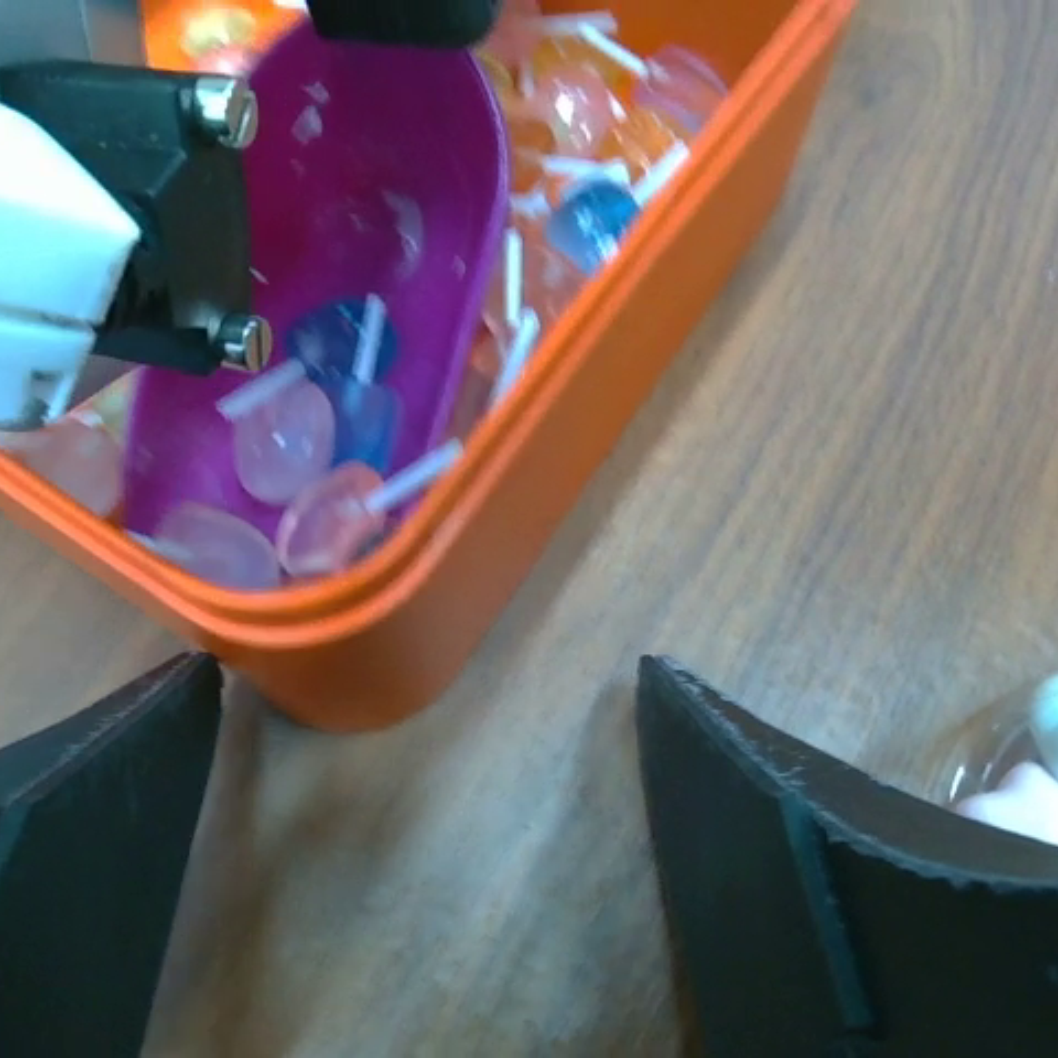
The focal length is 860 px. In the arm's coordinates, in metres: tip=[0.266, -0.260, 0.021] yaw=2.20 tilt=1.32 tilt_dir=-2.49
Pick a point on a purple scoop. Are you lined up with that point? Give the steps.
Purple scoop: pixel (378, 159)
Spot straight below the gripper: (429, 678)
Gap right in the image ≈ -0.008 m
Gap up in the image ≈ 0.094 m
Image right, in the arm's axes = (cos(yaw), sin(yaw)) = (cos(2.20), sin(2.20)) = (-0.589, 0.808)
Image up, in the arm's axes = (-sin(yaw), cos(yaw)) = (-0.808, -0.589)
Move = gap right × image right + gap up × image up = -0.008 × (-0.589, 0.808) + 0.094 × (-0.808, -0.589) = (-0.071, -0.062) m
Target = tip + move = (0.266, -0.260) + (-0.071, -0.062) = (0.195, -0.322) m
Distance to move = √((-0.071)² + (-0.062)²) = 0.094 m
Lined up (within 0.02 m)? 0.094 ≥ 0.02, so no
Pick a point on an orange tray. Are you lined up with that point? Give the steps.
Orange tray: pixel (358, 649)
Spot straight below the gripper: (429, 678)
Gap right in the image ≈ -0.005 m
Gap up in the image ≈ -0.007 m (as if seen from straight overhead; perspective puts the point's pixel above the landing spot)
Image right, in the arm's axes = (cos(yaw), sin(yaw)) = (cos(2.20), sin(2.20)) = (-0.589, 0.808)
Image up, in the arm's axes = (-sin(yaw), cos(yaw)) = (-0.808, -0.589)
Move = gap right × image right + gap up × image up = -0.005 × (-0.589, 0.808) + (-0.007) × (-0.808, -0.589) = (0.009, 0.000) m
Target = tip + move = (0.266, -0.260) + (0.009, 0.000) = (0.275, -0.260) m
Distance to move = √(0.009² + 0.000²) = 0.009 m
Lined up (within 0.02 m)? 0.009 < 0.02, so yes
